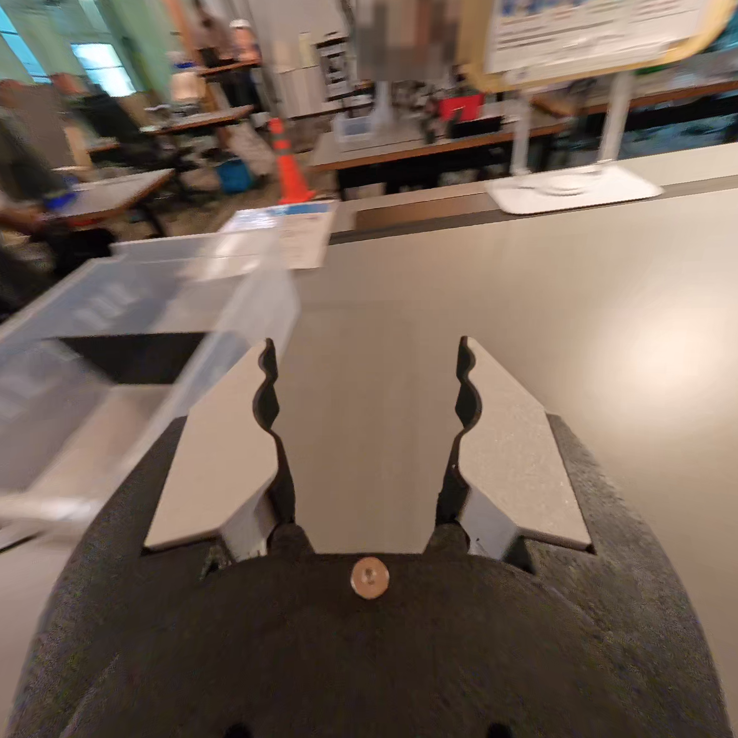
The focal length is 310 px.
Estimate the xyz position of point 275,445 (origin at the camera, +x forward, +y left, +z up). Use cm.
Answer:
(7.9, 2.4, -2.0)

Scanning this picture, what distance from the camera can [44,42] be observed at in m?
4.294

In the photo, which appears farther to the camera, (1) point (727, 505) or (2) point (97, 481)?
(2) point (97, 481)

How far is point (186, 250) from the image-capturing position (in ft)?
1.201

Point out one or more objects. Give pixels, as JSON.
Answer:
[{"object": "clear plastic bin", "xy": [132, 331]}]

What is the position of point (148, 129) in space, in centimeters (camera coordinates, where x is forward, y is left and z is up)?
(326.1, 231.8, 252.4)

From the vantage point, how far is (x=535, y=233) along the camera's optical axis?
455 millimetres

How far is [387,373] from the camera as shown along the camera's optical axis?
310mm

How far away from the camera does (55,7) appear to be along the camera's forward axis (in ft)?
13.863

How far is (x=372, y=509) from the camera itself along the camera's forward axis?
0.224m

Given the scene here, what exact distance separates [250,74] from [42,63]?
2987mm

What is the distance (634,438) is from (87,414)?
0.502m

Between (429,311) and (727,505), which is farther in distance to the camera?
(429,311)

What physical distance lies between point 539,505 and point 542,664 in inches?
1.14

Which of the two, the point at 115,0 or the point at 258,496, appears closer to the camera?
the point at 258,496

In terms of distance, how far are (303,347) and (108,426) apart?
0.211 meters

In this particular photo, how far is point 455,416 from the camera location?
0.871ft

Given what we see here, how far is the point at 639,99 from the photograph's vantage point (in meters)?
1.344
